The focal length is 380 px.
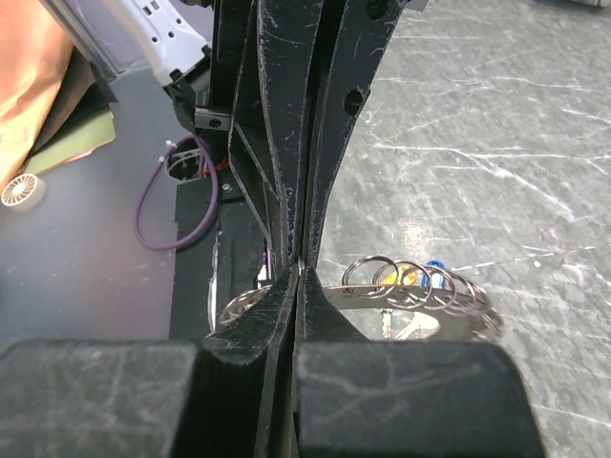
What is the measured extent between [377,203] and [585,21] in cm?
43.5

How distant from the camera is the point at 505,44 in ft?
1.843

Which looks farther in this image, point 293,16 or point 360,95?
point 360,95

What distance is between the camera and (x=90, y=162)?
60.7cm

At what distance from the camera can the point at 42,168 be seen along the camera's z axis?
62.0 centimetres

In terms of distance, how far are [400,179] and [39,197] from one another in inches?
21.63

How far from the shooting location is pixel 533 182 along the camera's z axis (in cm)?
43.8

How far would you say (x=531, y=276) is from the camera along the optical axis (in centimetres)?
38.5

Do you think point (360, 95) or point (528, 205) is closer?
point (360, 95)

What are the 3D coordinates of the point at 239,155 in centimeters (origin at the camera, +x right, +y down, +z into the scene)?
(-3.6, -3.6, 18.7)

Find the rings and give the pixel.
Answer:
[409, 275]

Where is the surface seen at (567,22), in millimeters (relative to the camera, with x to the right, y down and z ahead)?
(384, -308, 559)

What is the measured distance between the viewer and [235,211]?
49.7cm

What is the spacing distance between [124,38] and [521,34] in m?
0.685

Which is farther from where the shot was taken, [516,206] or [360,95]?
[516,206]

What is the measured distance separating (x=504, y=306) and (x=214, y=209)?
361 mm

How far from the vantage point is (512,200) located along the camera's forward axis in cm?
43.2

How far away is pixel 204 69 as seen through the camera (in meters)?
0.424
